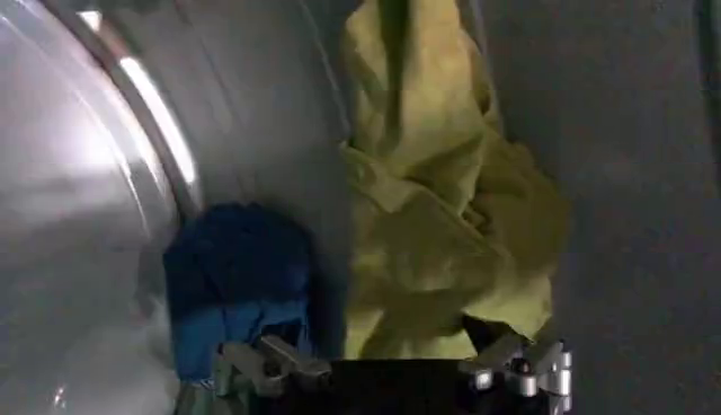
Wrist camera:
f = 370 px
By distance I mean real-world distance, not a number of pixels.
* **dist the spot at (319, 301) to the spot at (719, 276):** 0.33 m
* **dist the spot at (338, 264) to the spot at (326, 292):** 0.04 m
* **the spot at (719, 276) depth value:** 0.24 m
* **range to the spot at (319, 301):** 0.41 m
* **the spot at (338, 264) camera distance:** 0.40 m
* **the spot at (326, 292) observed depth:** 0.41 m
